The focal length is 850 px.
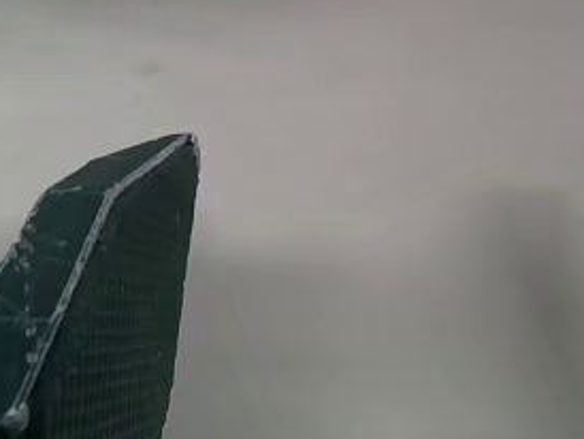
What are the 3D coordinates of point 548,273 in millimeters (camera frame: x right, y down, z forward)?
(36, 8, 117)

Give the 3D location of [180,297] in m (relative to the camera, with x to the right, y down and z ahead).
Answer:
(-0.012, 0.008, 0.097)

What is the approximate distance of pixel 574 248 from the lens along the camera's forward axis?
0.385ft

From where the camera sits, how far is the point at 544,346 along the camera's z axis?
11.2 cm

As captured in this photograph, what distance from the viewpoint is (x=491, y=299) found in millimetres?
117

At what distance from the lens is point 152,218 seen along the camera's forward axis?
8.6 centimetres

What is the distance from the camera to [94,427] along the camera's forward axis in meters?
0.071

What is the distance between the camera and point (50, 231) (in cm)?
7.3

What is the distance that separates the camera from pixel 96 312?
2.80 inches

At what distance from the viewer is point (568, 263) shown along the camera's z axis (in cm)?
11.7

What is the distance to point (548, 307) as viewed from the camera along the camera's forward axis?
11.5cm

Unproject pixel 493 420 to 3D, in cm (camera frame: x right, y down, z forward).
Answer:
(2.6, 2.6, 10.9)
